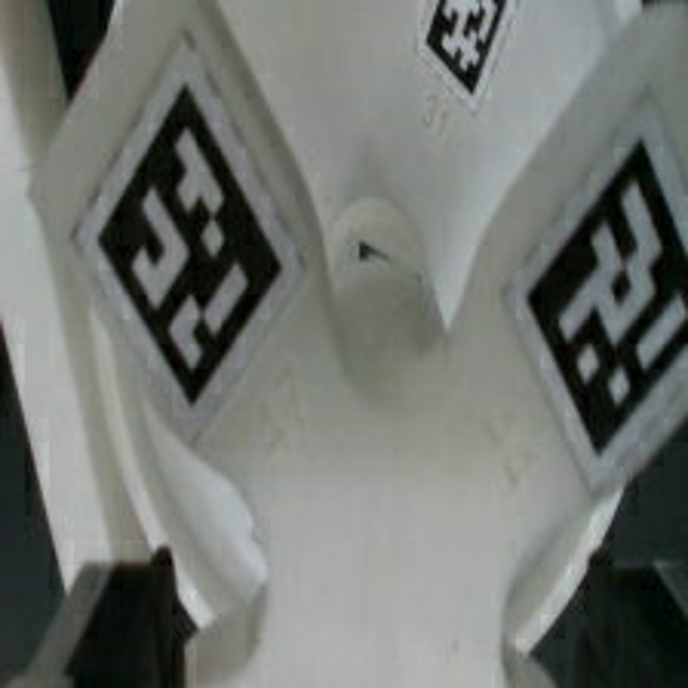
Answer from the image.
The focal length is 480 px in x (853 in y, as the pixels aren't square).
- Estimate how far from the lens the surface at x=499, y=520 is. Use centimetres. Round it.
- About 8 centimetres.
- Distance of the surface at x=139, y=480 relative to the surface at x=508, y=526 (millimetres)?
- About 158 millimetres.
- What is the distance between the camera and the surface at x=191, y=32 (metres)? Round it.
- About 0.07 metres.
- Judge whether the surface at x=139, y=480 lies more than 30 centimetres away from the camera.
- No.
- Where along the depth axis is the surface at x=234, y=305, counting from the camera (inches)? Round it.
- About 3 inches.
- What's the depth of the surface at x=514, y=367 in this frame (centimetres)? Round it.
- About 8 centimetres.
